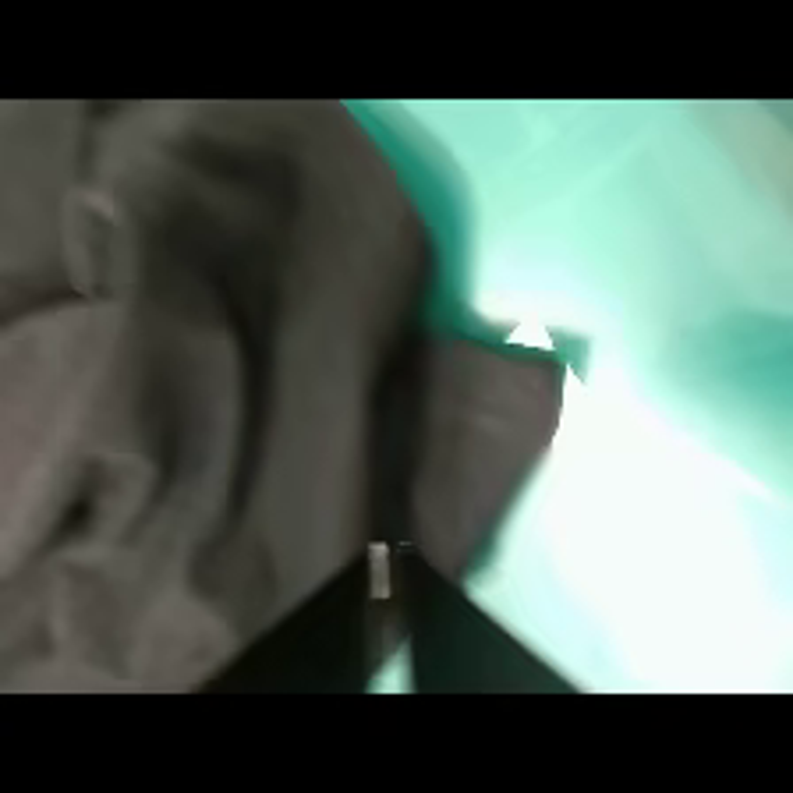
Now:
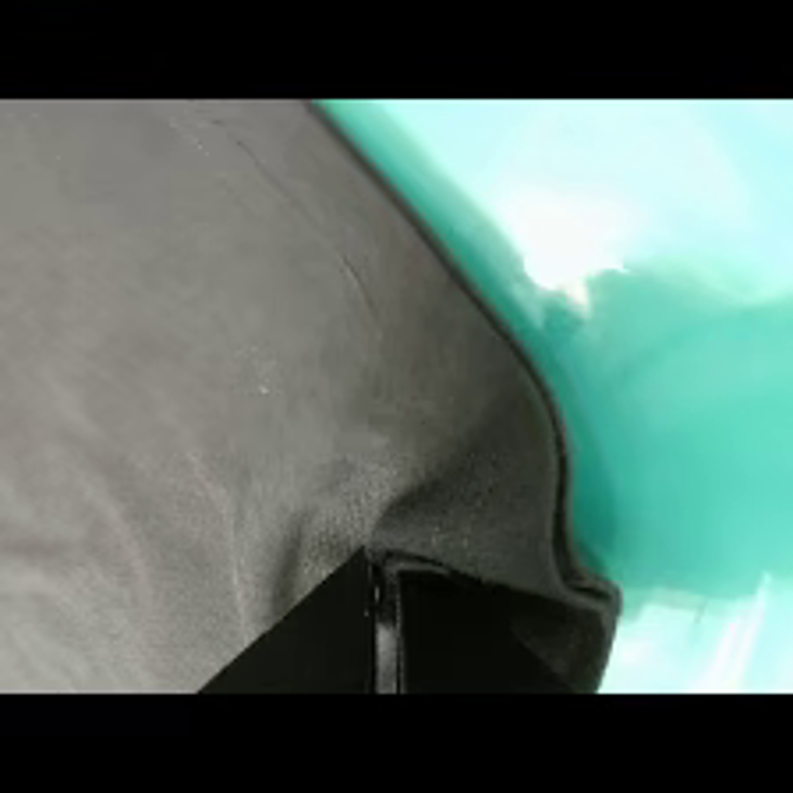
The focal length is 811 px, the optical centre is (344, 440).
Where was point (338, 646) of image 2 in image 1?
on the gripper
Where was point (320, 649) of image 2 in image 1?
on the gripper
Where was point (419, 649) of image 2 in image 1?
on the gripper
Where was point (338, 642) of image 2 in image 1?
on the gripper
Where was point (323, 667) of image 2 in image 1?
on the gripper
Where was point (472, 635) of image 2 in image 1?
on the gripper
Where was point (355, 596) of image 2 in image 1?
on the gripper
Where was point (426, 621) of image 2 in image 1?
on the gripper
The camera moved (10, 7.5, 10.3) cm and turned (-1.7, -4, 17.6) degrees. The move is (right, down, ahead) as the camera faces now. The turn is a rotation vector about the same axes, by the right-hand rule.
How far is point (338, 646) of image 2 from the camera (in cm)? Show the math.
Same point in image 1: it moves with the camera, so can't triangulate
Depth by eye ≈ 11.7 cm
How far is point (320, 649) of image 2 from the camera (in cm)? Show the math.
Same point in image 1: it moves with the camera, so can't triangulate
Depth by eye ≈ 11.6 cm
